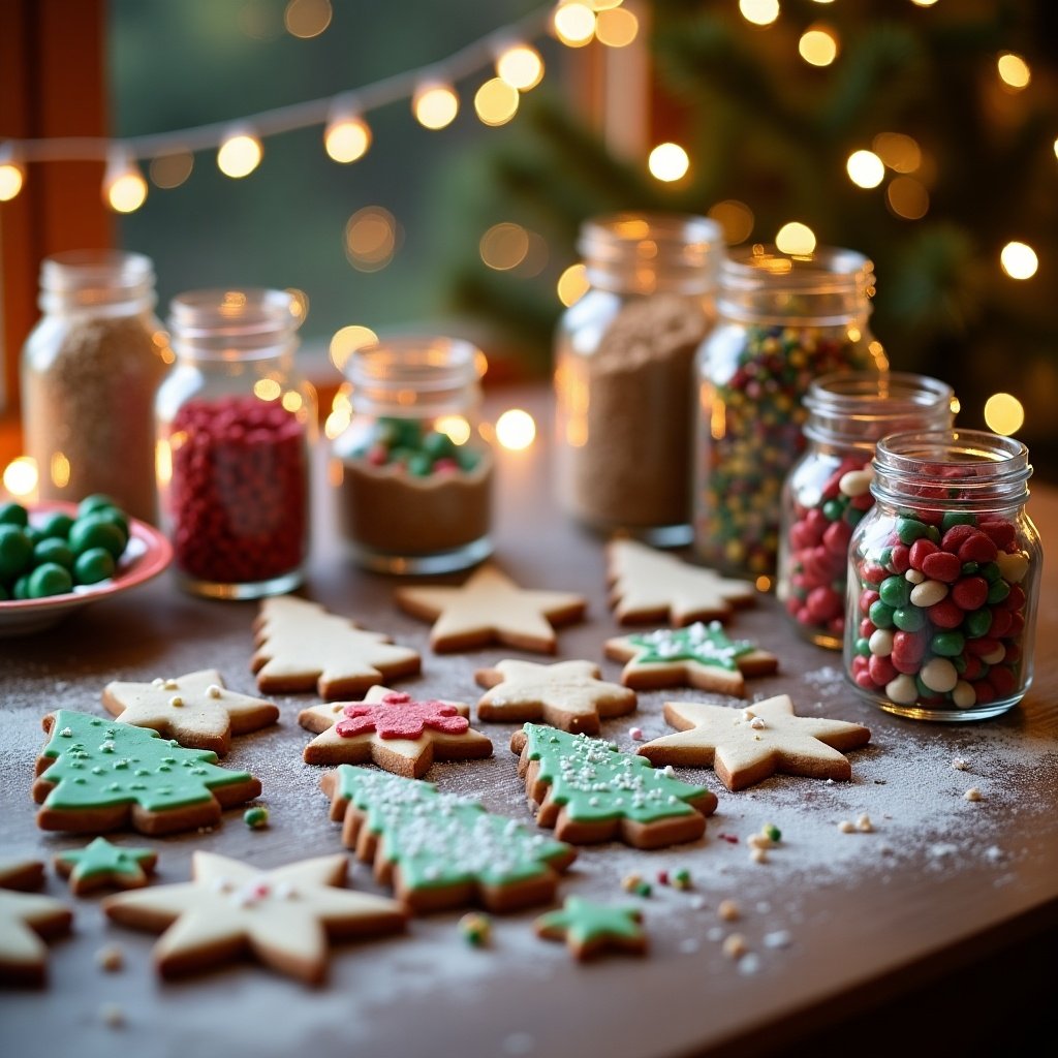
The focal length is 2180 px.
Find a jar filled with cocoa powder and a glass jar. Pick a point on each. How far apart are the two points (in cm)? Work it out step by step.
Jar filled with cocoa powder: pixel (633, 375), depth ≈ 93.7 cm
Glass jar: pixel (770, 391), depth ≈ 88.3 cm
Gap across the image ≈ 5.4 cm
Depth gap = 93.7 − 88.3 = 5.4 cm
Distance = √(gap across the image² + depth gap²) = √(5.4² + 5.4²) = 7.6 cm
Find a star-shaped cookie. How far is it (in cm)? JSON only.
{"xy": [255, 915], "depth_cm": 66.3}
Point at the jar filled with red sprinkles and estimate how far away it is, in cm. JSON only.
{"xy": [236, 442], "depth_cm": 87.7}
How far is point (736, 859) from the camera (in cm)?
70.7
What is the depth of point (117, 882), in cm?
68.7
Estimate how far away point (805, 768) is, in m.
0.758
